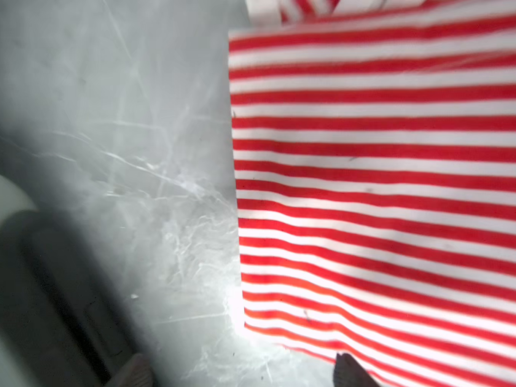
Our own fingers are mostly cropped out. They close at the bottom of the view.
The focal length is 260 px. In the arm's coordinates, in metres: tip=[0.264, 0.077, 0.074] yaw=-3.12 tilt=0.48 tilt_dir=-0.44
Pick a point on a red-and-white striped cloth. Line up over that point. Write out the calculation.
Red-and-white striped cloth: pixel (411, 119)
Where the gripper would land: (279, 286)
Gap right in the picture ≈ 0.053 m
Gap up in the picture ≈ 0.084 m
Picture right, in the arm's axes = (cos(yaw), sin(yaw)) = (cos(-3.12), sin(-3.12)) = (-1.000, -0.022)
Picture up, in the arm's axes = (-sin(yaw), cos(yaw)) = (0.022, -1.000)
Move = gap right × picture right + gap up × picture up = 0.053 × (-1.000, -0.022) + 0.084 × (0.022, -1.000) = (-0.051, -0.085) m
Goal = tip + move = (0.264, 0.077) + (-0.051, -0.085) = (0.213, -0.008) m
Distance to move = √((-0.051)² + (-0.085)²) = 0.099 m
Lined up already (within 0.02 m)? 0.099 ≥ 0.02, so no
